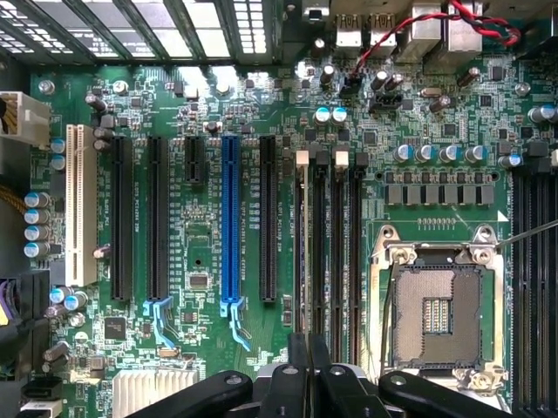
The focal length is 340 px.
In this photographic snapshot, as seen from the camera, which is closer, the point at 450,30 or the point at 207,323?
the point at 450,30

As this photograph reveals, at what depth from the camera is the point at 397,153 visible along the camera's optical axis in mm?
189

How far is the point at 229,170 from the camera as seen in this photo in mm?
187

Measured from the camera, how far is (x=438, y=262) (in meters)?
0.194

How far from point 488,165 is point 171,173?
0.181 m

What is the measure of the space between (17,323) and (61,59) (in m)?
0.140

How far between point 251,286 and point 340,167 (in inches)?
3.23

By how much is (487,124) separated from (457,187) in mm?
42

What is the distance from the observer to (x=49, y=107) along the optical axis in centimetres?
19.2

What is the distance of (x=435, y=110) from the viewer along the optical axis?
0.630ft

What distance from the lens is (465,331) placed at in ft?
0.633

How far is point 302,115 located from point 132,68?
10.1 cm

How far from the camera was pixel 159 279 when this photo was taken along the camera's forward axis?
0.188m

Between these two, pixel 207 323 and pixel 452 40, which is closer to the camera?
pixel 452 40

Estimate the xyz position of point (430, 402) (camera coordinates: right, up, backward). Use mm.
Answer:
(36, -45, -81)

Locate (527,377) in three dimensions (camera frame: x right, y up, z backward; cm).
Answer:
(14.2, -9.4, -19.3)

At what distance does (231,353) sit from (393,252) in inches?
4.25

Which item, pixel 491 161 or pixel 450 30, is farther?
pixel 491 161

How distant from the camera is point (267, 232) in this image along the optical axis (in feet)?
0.627

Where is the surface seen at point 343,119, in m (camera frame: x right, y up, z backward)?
(0.035, 0.051, -0.187)

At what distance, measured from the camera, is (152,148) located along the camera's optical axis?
0.610 feet
